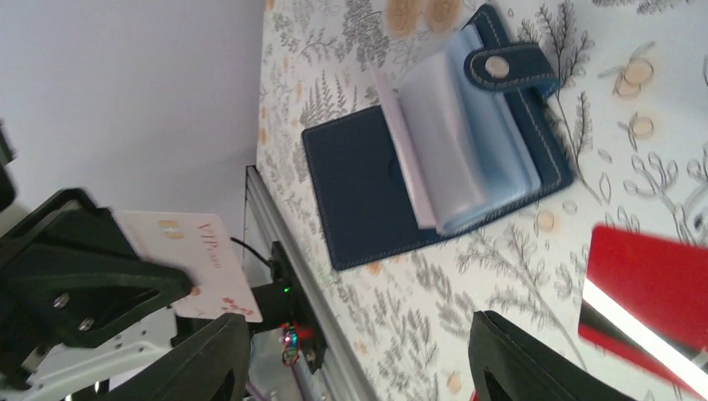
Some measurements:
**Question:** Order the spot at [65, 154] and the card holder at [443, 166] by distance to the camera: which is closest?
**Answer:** the card holder at [443, 166]

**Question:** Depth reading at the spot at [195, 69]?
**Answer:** 56.8 centimetres

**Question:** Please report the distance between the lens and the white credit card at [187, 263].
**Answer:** 18.3 centimetres

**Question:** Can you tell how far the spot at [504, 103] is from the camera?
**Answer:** 17.5 centimetres

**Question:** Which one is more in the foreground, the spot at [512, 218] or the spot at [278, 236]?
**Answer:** the spot at [512, 218]

